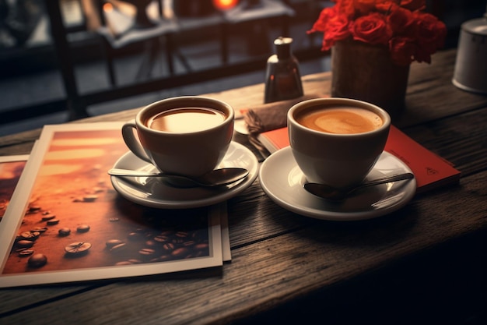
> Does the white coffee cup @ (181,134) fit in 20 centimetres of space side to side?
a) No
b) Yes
b
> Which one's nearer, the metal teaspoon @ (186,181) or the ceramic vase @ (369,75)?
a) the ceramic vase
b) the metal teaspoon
b
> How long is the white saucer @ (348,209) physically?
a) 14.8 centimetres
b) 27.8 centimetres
a
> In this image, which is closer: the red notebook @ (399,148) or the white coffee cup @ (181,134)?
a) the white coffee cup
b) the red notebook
a
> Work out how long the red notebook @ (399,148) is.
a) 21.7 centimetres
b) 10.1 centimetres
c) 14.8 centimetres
a
